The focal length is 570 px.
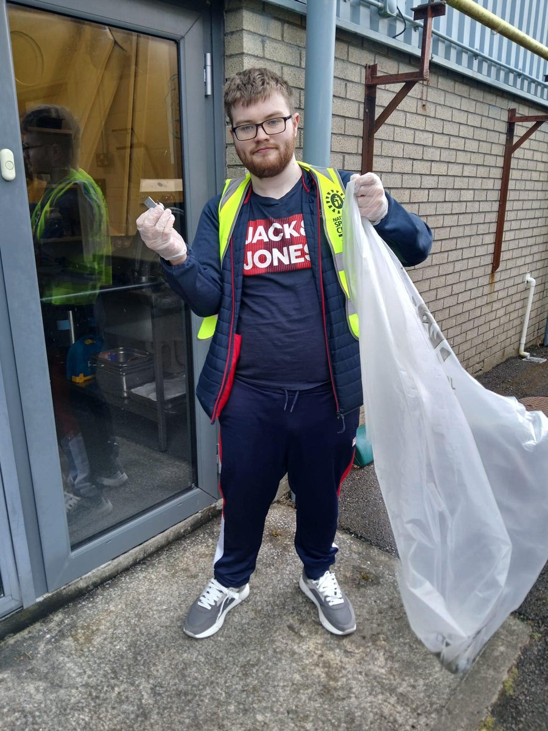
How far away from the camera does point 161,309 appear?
8.86 feet

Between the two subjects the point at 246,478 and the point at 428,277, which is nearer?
the point at 246,478

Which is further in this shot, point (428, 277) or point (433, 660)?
point (428, 277)

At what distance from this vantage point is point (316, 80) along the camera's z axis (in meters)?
2.63

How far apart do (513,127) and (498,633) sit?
420 centimetres

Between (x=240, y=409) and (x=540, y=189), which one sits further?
(x=540, y=189)

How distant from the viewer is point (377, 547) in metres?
2.83

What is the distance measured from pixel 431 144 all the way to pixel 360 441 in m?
2.08

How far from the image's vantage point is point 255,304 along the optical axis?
2.03 metres

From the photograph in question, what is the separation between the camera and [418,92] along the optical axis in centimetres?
369

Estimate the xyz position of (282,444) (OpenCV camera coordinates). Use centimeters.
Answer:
(3, 29, 212)

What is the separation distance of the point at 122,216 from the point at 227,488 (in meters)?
1.25

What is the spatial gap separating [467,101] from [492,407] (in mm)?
3278

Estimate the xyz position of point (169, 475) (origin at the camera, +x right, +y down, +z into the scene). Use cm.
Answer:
(-53, 56, 290)

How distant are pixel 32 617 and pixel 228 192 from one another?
186 cm

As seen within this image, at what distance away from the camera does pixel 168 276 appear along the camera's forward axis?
6.28ft

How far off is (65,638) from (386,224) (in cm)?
198

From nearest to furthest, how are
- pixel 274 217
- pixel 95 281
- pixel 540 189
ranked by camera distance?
pixel 274 217 < pixel 95 281 < pixel 540 189

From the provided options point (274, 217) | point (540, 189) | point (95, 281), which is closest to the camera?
point (274, 217)

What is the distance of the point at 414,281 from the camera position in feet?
13.1

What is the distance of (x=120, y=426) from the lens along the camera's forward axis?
273 cm

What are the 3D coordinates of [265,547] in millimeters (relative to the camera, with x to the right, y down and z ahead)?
(-40, 894, 2816)

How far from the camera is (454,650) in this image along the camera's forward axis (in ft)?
5.24
